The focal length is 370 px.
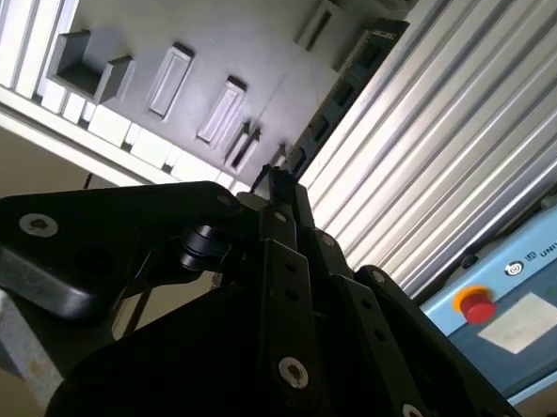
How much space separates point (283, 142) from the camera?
1.049ft

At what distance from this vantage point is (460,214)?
36.9cm

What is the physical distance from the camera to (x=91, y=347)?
0.211 ft

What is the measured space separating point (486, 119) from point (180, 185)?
309mm

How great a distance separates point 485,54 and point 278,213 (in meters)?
0.271

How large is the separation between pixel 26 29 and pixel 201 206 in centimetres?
28.3

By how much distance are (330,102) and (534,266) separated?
30.1 cm

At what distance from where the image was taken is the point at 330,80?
0.973ft

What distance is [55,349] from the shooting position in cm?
6.1

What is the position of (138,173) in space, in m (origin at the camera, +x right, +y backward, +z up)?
(-0.129, -0.340, 0.032)

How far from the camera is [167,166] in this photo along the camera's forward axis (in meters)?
0.339

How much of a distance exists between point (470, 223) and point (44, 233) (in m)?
0.386

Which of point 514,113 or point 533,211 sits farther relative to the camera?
point 533,211

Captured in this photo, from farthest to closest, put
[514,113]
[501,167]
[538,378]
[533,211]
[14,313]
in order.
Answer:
1. [538,378]
2. [533,211]
3. [501,167]
4. [514,113]
5. [14,313]

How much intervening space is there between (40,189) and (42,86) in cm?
9.9

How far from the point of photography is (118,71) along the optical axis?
0.267m

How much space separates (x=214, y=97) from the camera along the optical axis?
299 mm

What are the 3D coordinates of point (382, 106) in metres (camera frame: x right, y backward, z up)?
(0.088, -0.316, 0.086)

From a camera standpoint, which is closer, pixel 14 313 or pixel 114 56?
pixel 14 313

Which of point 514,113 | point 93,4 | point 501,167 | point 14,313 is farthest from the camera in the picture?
point 501,167

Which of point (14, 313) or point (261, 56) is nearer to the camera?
point (14, 313)

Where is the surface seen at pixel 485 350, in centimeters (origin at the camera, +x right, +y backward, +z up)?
(23.2, -41.7, -15.9)

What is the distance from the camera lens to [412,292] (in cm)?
41.6
